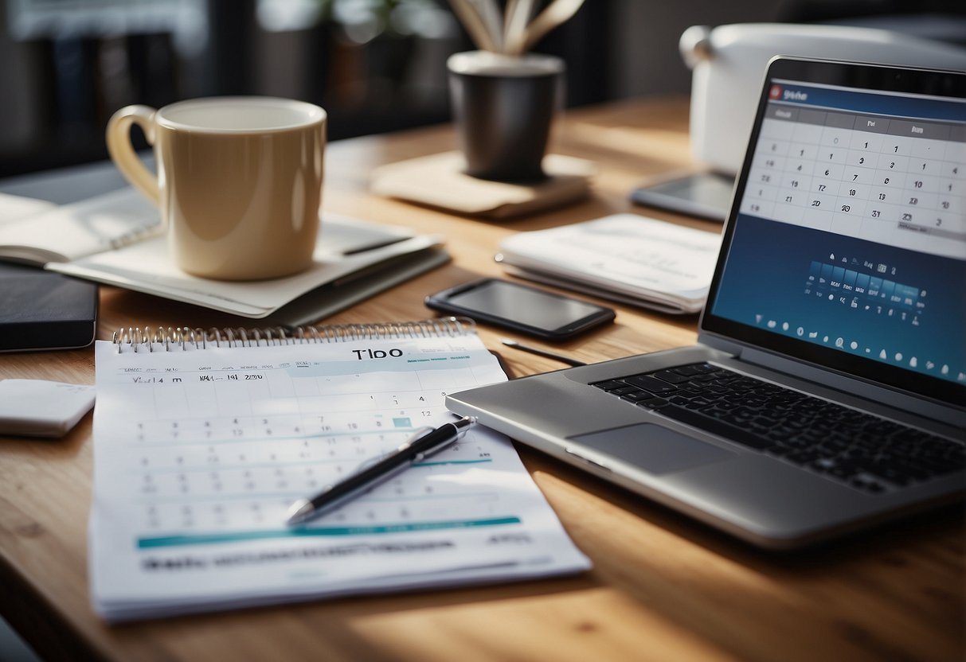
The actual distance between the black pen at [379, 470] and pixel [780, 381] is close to 9 inches.
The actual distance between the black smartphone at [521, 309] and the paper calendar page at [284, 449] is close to 9 inches.
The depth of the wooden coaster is 43 inches.
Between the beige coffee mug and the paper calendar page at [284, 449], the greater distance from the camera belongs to the beige coffee mug.
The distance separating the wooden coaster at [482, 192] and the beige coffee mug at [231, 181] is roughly 12 inches.
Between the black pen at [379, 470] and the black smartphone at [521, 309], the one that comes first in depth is the black pen.
